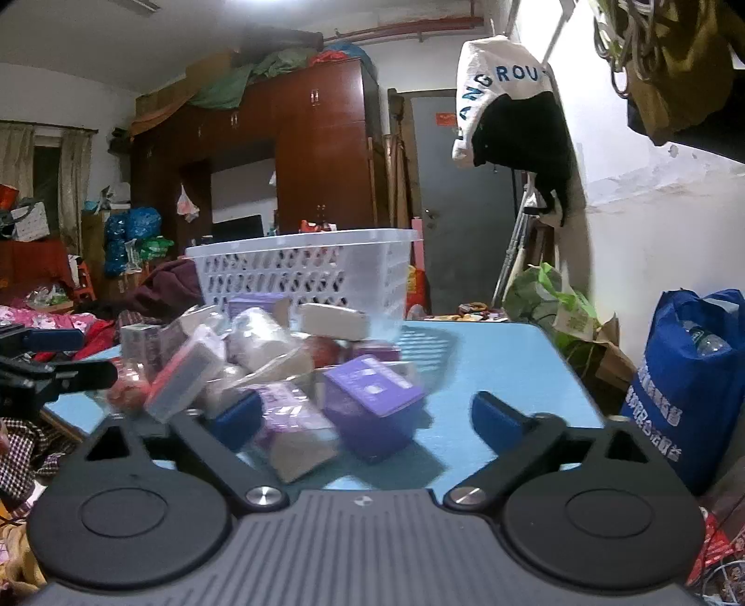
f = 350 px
Imagine wiping the image blank with a sideways stroke beginning at the left border. Does the blue bag near (143, 222) vanish ahead of the centre point? -> yes
Is it a mistake to think the purple box near (373, 407) is smaller in real life than the blue bag near (143, 222)? -> no
